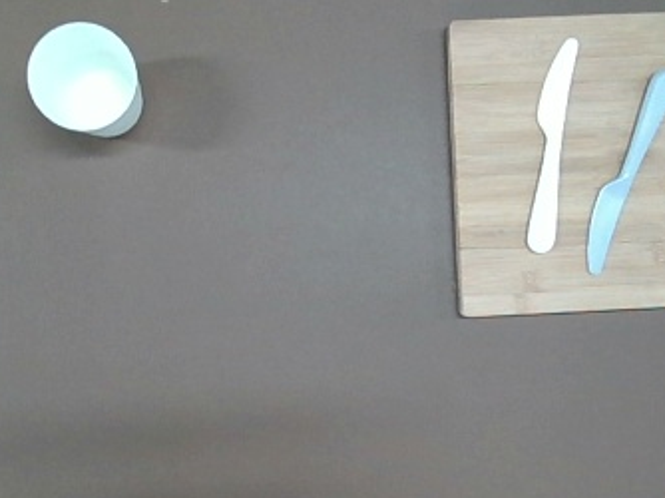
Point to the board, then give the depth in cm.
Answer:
[654, 160], 62.8 cm

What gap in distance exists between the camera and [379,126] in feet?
2.11

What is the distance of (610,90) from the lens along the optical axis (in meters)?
0.63

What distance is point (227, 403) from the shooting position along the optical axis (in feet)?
2.07

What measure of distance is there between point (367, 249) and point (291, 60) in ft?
0.54

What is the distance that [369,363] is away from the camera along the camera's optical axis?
2.078 feet

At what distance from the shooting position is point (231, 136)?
64.2cm

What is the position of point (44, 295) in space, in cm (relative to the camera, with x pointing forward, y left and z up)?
(63.6, 23.6, -3.9)

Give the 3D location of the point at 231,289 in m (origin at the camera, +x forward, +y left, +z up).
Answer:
(0.636, 0.082, -0.034)

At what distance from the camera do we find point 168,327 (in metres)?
0.64

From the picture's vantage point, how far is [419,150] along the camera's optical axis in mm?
641

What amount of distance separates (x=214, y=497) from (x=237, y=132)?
302 millimetres

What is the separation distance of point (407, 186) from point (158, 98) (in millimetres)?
215

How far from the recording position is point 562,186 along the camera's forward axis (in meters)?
0.63

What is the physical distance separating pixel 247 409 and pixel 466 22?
36.0cm
